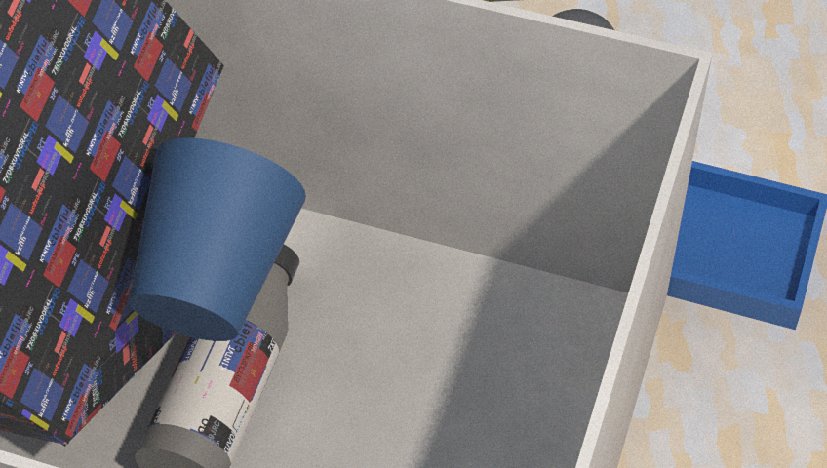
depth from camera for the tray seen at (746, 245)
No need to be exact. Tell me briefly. About 998 millimetres.
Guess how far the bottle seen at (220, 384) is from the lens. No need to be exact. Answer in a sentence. Its depth is about 898 millimetres.
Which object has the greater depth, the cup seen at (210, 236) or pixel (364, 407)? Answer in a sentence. That would be pixel (364, 407).
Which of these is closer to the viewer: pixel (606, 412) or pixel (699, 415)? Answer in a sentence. That's pixel (606, 412).
